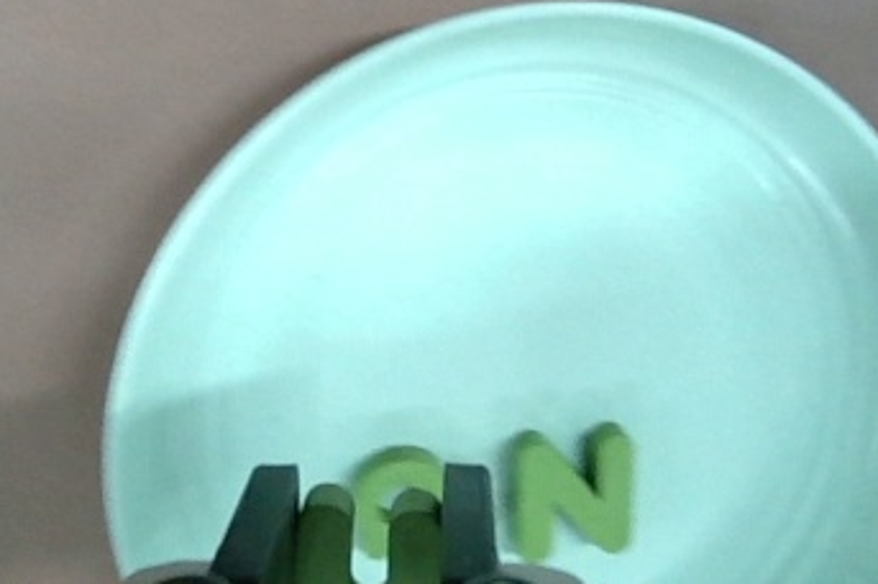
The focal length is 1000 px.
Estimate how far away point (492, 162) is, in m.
0.228
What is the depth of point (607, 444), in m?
0.237
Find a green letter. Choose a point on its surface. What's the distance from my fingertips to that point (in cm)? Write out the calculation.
Where the fingertips would meet: at (368, 552), depth ≈ 16.4 cm
Green letter: at (595, 500), depth ≈ 23.8 cm
Forward = object depth − fingertip depth = 23.8 − 16.4 = 7.4 cm
Right of the fingertips ≈ 5.0 cm
Down from the fingertips ≈ 1.5 cm
Straight-line distance = √(forward² + right² + down²) = √(7.4² + 5.0² + 1.5²) = 9.1 cm
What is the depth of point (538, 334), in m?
0.237
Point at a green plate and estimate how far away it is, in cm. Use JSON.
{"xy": [556, 219], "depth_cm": 23.3}
